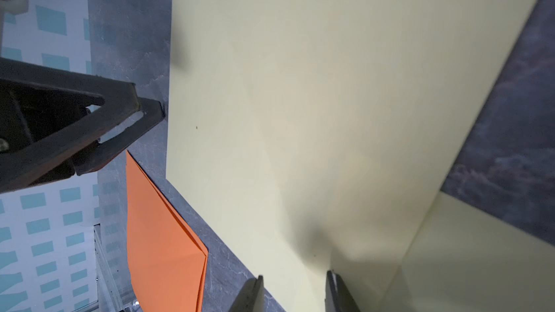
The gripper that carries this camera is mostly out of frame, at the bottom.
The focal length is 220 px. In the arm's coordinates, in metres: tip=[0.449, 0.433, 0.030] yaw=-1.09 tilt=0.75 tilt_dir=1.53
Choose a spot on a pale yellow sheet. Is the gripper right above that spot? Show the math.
Pale yellow sheet: at (332, 79)
Going straight down, the gripper lands at: (311, 280)
Gap right in the image ≈ 0.011 m
Gap up in the image ≈ 0.084 m
Image right, in the arm's axes = (cos(yaw), sin(yaw)) = (cos(-1.09), sin(-1.09)) = (0.462, -0.887)
Image up, in the arm's axes = (-sin(yaw), cos(yaw)) = (0.887, 0.462)
Move = gap right × image right + gap up × image up = 0.011 × (0.462, -0.887) + 0.084 × (0.887, 0.462) = (0.080, 0.029) m
Goal = tip + move = (0.449, 0.433) + (0.080, 0.029) = (0.529, 0.462) m
Distance to move = √(0.080² + 0.029²) = 0.085 m
Lined up (within 0.02 m)? 0.085 ≥ 0.02, so no
